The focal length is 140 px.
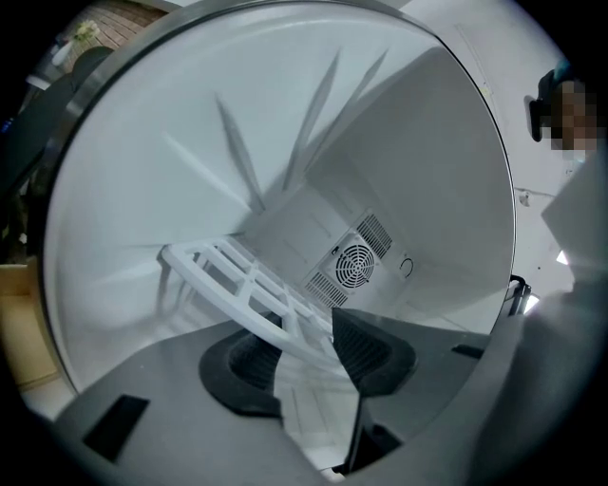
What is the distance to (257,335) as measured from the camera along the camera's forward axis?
61 mm

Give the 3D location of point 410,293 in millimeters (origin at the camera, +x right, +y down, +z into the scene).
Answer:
(242, 120, 270)

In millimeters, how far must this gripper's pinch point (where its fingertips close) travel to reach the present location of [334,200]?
171

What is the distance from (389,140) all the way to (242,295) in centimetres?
21.8

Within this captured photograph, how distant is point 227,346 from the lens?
0.156 ft

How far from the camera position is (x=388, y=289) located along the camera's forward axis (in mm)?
274

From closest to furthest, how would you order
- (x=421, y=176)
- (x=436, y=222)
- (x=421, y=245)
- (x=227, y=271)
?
(x=227, y=271) → (x=421, y=176) → (x=436, y=222) → (x=421, y=245)

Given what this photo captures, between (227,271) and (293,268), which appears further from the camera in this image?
(293,268)

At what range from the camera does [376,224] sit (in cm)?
24.8

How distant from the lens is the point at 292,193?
0.684 feet

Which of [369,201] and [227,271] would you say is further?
[369,201]

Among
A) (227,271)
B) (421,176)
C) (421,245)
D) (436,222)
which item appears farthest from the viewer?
(421,245)

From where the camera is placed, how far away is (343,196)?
22.8 centimetres

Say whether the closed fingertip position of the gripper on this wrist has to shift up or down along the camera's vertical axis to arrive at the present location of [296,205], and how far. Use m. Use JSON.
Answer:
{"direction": "up", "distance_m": 0.107}

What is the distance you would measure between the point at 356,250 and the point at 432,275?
0.675 feet

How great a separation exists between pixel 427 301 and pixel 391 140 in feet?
0.996

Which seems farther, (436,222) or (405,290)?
(405,290)

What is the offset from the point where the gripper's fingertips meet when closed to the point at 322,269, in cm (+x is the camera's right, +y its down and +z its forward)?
(2.3, -0.6, 12.4)

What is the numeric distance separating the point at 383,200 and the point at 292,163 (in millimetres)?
207

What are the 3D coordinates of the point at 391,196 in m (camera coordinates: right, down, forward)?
(0.149, -0.075, 0.216)

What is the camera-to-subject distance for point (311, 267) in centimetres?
23.0

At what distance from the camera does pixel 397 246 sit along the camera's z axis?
10.41 inches

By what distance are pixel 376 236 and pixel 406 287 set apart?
0.520 feet

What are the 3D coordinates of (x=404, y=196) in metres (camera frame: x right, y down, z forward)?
(0.158, -0.071, 0.195)

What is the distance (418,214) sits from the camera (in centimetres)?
19.9

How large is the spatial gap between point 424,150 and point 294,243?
211 mm

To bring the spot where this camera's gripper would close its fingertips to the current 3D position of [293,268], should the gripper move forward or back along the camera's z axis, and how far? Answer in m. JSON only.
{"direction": "forward", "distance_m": 0.114}
